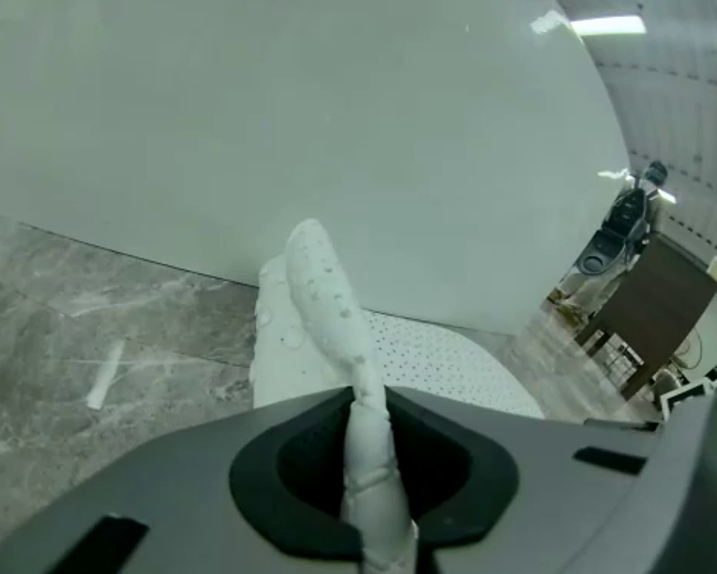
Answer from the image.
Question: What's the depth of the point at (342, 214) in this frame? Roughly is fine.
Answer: 0.25 m

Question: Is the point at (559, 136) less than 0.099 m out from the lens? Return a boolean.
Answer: false

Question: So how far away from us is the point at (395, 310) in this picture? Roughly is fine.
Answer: 0.37 m

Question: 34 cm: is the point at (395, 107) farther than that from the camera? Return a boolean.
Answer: false

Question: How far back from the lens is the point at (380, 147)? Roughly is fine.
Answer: 0.21 m

